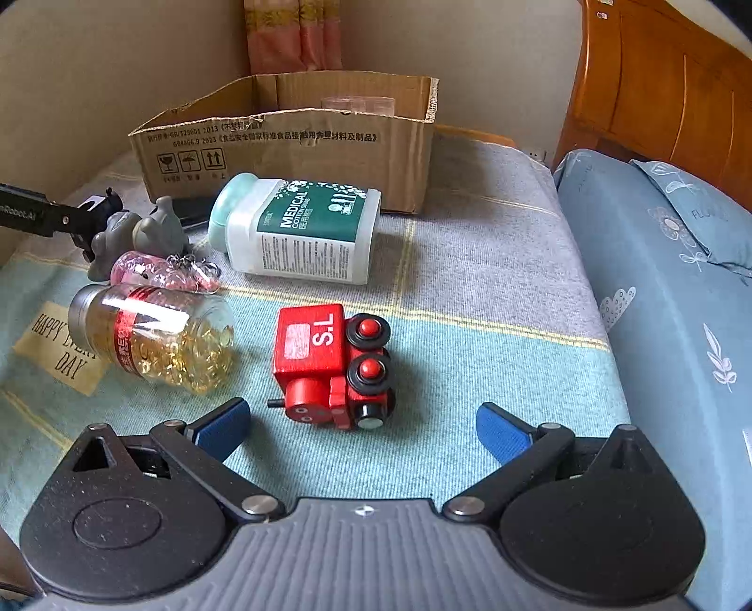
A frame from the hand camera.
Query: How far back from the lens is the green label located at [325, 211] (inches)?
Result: Approximately 7.4 inches.
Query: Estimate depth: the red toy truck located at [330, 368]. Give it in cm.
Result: Depth: 13.6 centimeters.
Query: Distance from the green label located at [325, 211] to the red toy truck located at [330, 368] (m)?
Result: 0.095 meters
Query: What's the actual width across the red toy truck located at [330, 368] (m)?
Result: 0.048 meters
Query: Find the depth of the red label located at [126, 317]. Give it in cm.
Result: Approximately 13.2 centimeters.
